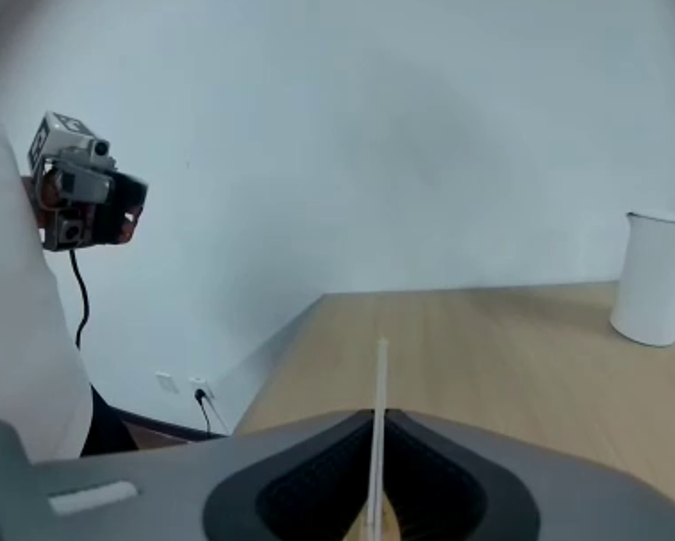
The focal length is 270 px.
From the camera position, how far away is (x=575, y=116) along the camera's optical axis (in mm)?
443

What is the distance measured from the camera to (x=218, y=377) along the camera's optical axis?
0.954 meters

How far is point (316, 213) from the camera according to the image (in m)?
0.669

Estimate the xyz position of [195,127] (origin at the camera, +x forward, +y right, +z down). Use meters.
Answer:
(0.676, -0.400, -0.392)

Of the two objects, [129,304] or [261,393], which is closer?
[261,393]

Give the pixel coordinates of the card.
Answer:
(379, 434)

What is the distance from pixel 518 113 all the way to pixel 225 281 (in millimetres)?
895

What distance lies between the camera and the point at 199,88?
0.638m

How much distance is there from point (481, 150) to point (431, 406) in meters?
0.543

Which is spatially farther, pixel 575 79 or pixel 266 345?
pixel 266 345

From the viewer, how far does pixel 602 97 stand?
0.403 m

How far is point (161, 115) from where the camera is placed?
27.13 inches

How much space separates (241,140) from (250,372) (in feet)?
2.391

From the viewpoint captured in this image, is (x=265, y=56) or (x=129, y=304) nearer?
(x=265, y=56)

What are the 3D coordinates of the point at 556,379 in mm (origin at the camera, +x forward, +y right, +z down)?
(292, 308, 157)

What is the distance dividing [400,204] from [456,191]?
0.133m

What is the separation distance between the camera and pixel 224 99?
2.077 feet

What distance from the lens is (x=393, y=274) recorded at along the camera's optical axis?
0.671 m
